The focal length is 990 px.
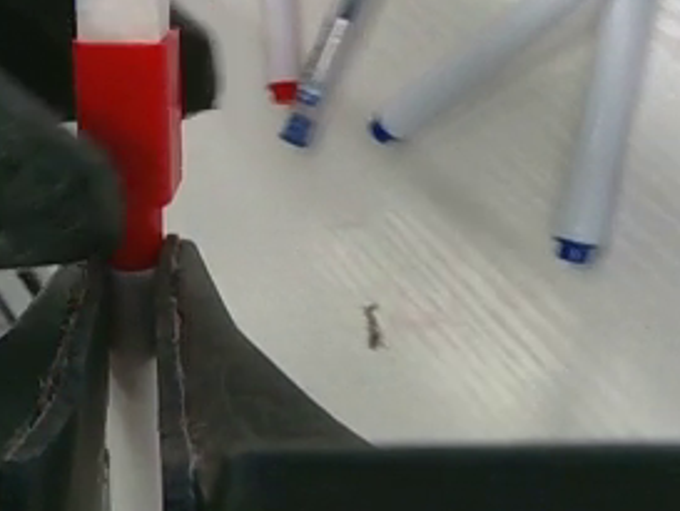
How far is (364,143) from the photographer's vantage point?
0.269 m

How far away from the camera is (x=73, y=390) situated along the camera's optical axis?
0.289 feet

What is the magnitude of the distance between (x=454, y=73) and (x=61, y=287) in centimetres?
15.7

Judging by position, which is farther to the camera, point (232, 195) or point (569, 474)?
point (232, 195)

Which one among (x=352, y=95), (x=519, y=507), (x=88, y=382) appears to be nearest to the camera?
(x=519, y=507)

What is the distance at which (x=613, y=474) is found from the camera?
0.036 metres

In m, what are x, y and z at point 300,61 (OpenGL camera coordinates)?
(-0.011, 0.055, -0.278)

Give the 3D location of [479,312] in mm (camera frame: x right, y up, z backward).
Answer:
(33, -13, -253)

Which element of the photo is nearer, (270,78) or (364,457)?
(364,457)

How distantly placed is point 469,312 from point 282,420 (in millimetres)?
175

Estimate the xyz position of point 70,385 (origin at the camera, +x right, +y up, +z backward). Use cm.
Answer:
(-2.5, -1.2, -8.9)

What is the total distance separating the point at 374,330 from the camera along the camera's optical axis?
0.877 ft

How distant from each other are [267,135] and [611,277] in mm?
101

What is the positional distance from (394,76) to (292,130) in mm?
32

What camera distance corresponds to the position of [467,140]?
0.254m

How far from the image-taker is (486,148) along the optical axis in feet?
0.826

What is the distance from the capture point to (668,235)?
232mm

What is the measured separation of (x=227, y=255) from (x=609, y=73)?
0.118 meters

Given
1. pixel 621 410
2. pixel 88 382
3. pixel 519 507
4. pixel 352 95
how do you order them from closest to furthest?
pixel 519 507, pixel 88 382, pixel 621 410, pixel 352 95

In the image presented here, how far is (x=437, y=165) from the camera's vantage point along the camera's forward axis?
10.18 inches

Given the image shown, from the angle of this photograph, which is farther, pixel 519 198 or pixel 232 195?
pixel 232 195

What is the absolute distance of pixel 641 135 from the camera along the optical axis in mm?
234

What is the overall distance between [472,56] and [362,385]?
90 mm
